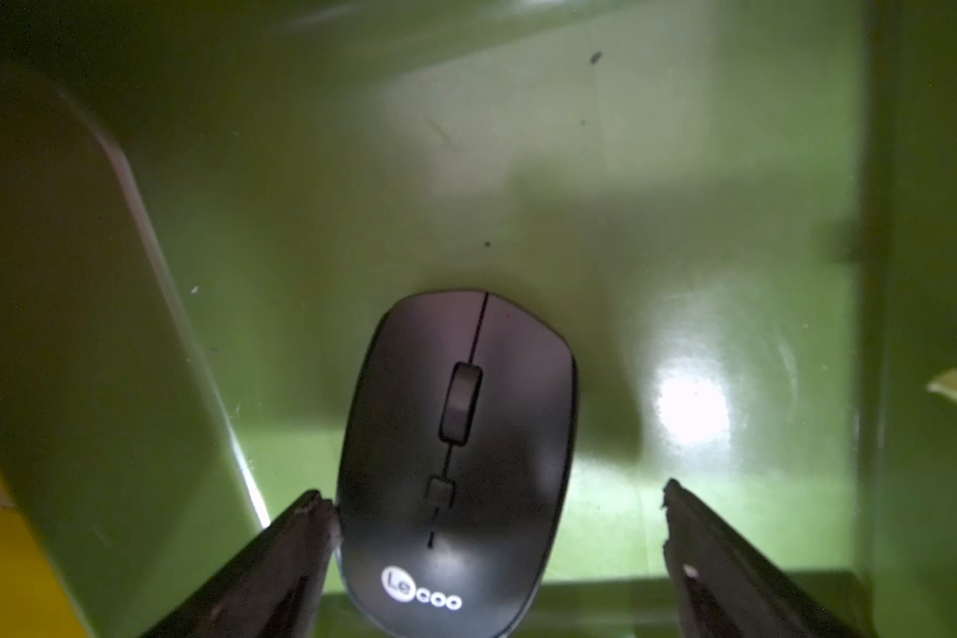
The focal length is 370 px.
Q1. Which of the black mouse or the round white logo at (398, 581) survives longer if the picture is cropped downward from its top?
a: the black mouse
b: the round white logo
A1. b

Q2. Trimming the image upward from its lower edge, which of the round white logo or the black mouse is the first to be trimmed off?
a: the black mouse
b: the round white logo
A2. b

